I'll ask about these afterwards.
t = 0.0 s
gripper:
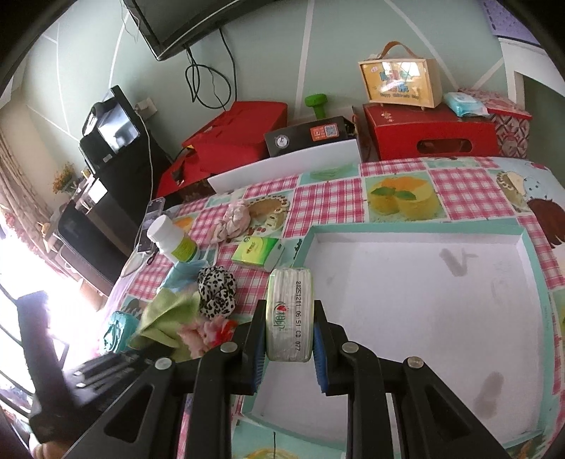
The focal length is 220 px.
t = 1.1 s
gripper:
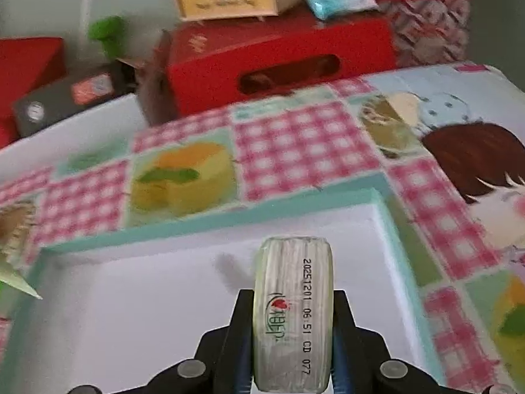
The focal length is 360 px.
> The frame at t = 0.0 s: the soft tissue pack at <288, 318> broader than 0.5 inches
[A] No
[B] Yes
B
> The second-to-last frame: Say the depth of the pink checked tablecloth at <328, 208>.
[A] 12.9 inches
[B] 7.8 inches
A
